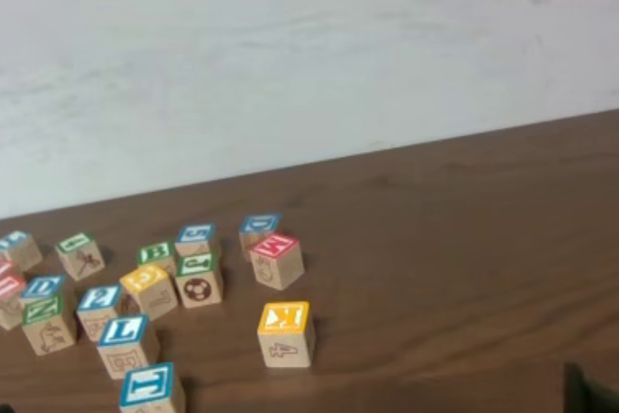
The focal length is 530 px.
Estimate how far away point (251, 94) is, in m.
0.580
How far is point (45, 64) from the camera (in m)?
0.557
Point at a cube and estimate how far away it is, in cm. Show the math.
Pixel: (128, 343)
Endpoints: (100, 356), (155, 331)
Size in the image = √((155 − 100)² + (356 − 331)²) = 60 px
Actual size ≈ 3.9 cm
Distance from the camera = focal length × actual size / size in the image = 530 × 3.9 / 60 = 34.5 cm
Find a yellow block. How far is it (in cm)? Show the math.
Pixel: (285, 315)
Endpoints: (262, 317), (308, 317)
Size in the image = 308 − 262 = 46 px
Actual size ≈ 3.0 cm
Distance from the camera = focal length × actual size / size in the image = 530 × 3.0 / 46 = 34.6 cm
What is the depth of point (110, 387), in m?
0.358
